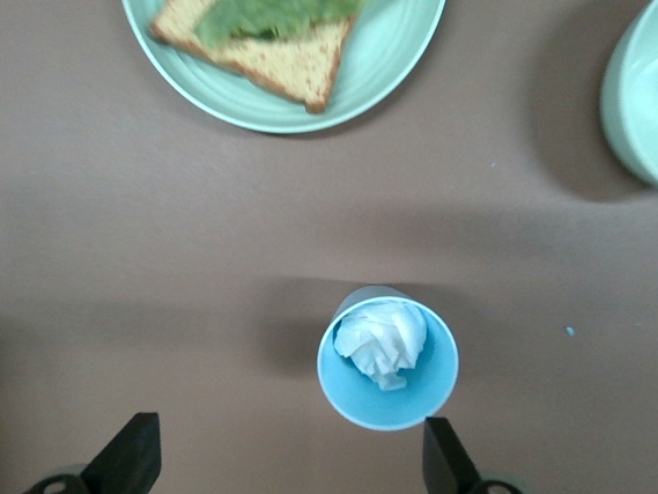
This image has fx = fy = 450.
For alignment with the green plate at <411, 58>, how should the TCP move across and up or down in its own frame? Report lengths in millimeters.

Shift 65 millimeters right and 181 millimeters up.

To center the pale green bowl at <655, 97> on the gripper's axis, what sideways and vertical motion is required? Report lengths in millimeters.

Shift 226 millimeters right and 163 millimeters up.

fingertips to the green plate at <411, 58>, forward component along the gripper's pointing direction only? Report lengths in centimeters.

12.3 centimeters in the pointing direction.

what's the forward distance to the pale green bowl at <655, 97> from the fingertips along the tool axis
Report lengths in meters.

Around 0.137 meters forward.

